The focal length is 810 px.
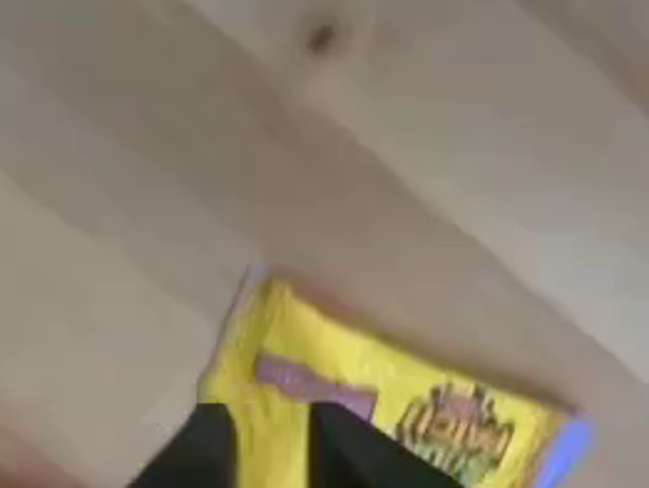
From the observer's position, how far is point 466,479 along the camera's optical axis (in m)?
0.167

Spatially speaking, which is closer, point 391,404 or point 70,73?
point 70,73

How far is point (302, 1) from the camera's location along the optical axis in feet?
0.454

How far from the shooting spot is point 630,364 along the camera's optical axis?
16.3 cm

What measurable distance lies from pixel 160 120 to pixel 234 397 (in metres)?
0.056

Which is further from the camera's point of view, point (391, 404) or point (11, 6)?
point (391, 404)

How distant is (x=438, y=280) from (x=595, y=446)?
0.163 feet

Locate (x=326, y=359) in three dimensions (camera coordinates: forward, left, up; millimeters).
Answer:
(158, 0, -23)

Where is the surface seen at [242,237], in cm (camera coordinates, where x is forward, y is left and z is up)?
(15.2, 1.6, 0.1)

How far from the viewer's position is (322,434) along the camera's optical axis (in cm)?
9.5

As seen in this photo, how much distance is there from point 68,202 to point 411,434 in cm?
8.1

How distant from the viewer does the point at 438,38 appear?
5.56 inches

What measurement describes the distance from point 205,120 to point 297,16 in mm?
24

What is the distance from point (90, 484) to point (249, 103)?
0.090m

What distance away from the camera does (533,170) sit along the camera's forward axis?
0.149 m

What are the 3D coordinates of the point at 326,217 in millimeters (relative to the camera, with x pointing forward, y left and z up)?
(151, 0, 5)

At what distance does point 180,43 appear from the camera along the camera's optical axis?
140 millimetres

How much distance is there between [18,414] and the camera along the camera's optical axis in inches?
6.43

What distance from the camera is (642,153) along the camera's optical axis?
0.149m

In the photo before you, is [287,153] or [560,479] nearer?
[287,153]
